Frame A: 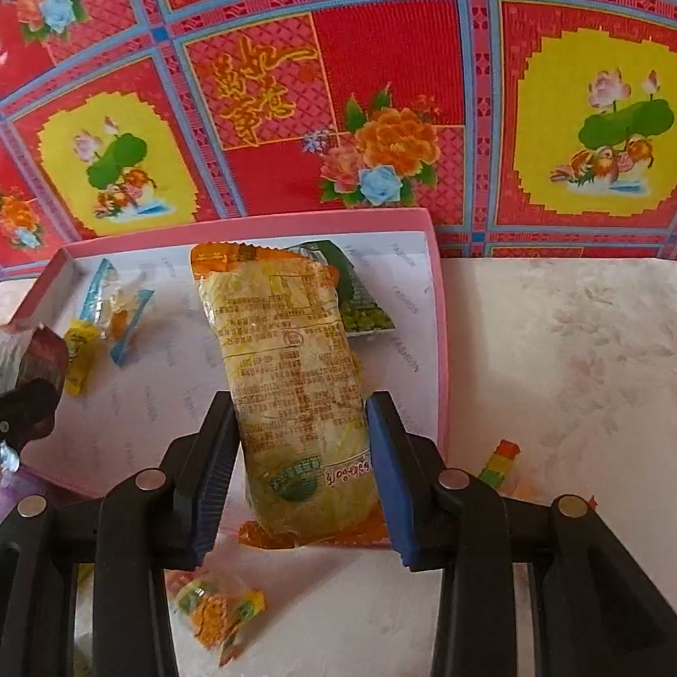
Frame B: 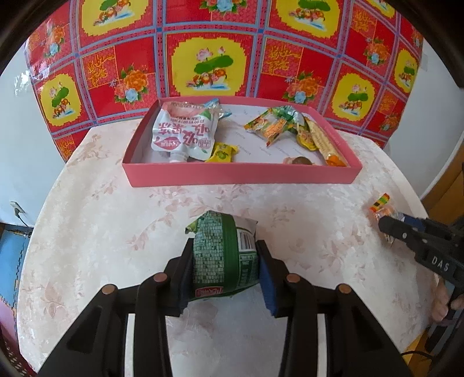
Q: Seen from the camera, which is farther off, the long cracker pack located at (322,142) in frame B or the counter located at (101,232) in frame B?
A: the long cracker pack
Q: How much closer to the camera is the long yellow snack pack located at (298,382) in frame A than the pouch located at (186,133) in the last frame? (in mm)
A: 58 millimetres
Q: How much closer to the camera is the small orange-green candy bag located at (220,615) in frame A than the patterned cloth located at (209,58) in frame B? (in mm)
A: 104 millimetres
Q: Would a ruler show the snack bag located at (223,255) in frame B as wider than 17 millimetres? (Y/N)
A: Y
